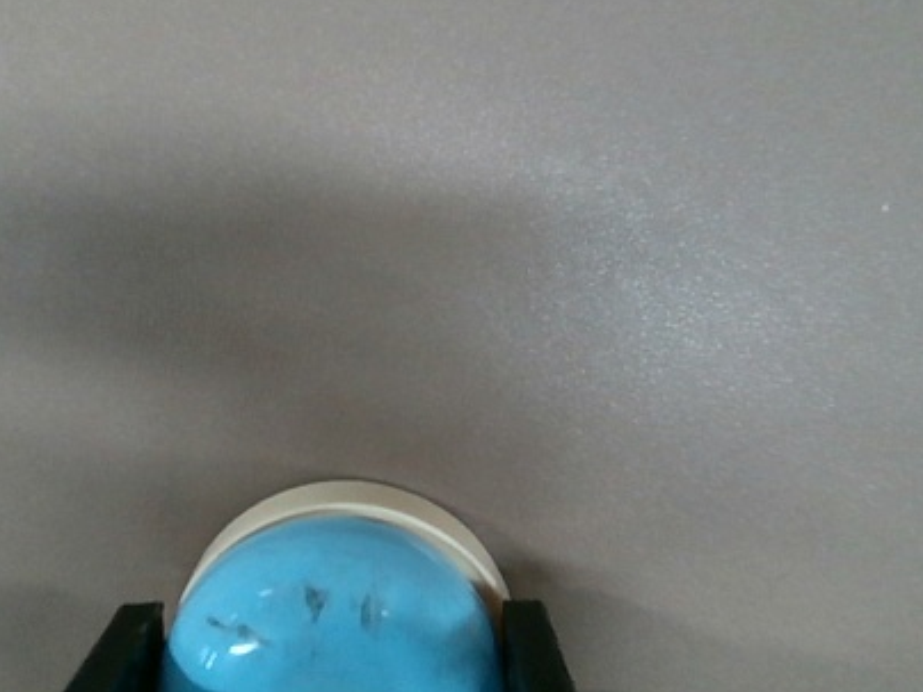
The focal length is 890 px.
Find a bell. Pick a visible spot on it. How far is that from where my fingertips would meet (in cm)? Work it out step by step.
Where the fingertips would meet: pixel (330, 640), depth ~ 16.4 cm
Bell: pixel (332, 658), depth ~ 12.7 cm
Ahead = object depth - fingertip depth = 12.7 - 16.4 = -3.7 cm
Right of the fingertips ~ 0.3 cm
Down from the fingertips ~ -1.1 cm
Straight-line distance = sqrt(ahead**2 + right**2 + down**2) = sqrt((-3.7)**2 + 0.3**2 + (-1.1)**2) = 3.9 cm
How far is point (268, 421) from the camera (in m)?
0.16
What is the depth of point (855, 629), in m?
0.16
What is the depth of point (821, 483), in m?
0.16
